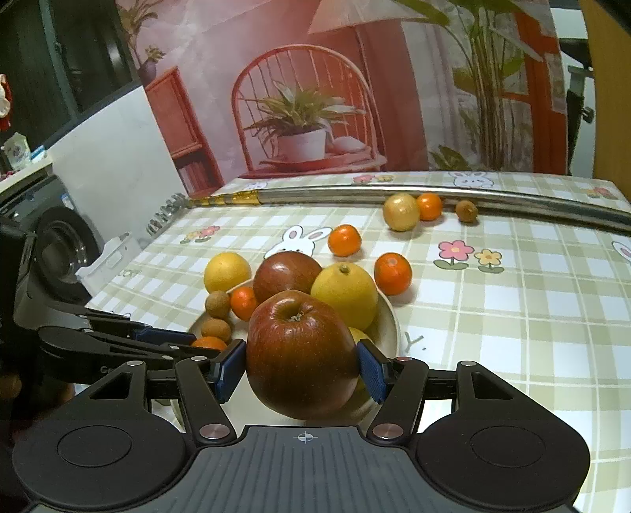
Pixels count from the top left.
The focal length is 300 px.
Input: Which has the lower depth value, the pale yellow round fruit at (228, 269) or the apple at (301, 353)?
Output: apple
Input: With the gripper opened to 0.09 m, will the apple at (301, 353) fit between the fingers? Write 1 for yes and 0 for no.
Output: 1
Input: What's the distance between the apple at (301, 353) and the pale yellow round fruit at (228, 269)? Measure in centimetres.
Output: 20.9
